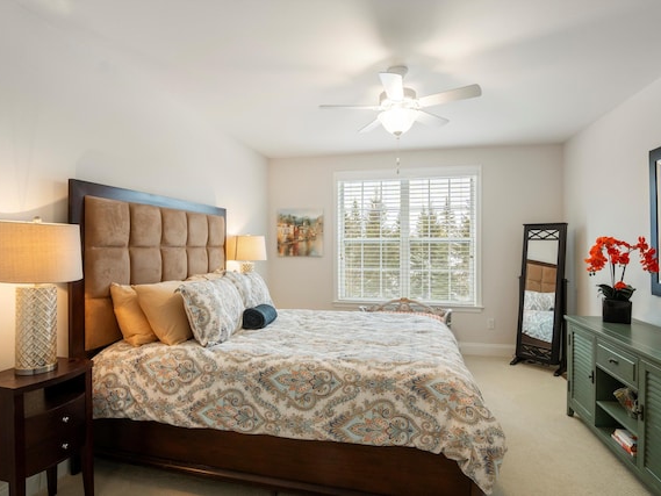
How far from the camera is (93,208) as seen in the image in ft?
7.59

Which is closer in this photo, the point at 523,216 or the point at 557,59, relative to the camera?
the point at 557,59

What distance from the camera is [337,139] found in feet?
14.2

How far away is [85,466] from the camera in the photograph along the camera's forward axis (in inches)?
76.2

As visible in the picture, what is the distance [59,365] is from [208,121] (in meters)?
2.55

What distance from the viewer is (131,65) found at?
2.68m

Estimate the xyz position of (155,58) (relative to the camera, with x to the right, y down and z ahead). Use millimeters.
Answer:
(-1165, -1260, 2525)

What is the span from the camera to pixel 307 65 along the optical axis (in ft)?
8.47

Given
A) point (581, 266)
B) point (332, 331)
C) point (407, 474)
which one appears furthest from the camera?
point (581, 266)

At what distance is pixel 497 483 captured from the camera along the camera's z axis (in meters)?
2.18

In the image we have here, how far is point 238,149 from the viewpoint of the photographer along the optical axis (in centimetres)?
440

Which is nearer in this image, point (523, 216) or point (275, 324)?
point (275, 324)

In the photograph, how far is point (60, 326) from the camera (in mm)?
2220

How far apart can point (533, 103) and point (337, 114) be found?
5.63 ft

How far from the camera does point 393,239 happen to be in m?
4.94

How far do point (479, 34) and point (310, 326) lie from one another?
228cm

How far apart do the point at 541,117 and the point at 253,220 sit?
11.0 ft

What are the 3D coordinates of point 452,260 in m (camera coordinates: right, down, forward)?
(1.56, 0.16, 4.78)

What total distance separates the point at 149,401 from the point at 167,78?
7.31 ft

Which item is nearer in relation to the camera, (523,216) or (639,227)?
(639,227)

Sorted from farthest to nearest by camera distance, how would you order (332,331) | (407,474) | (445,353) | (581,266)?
(581,266), (332,331), (445,353), (407,474)

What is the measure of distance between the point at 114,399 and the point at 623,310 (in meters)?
3.42

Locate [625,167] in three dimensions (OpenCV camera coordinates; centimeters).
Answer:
(250, -68, 315)
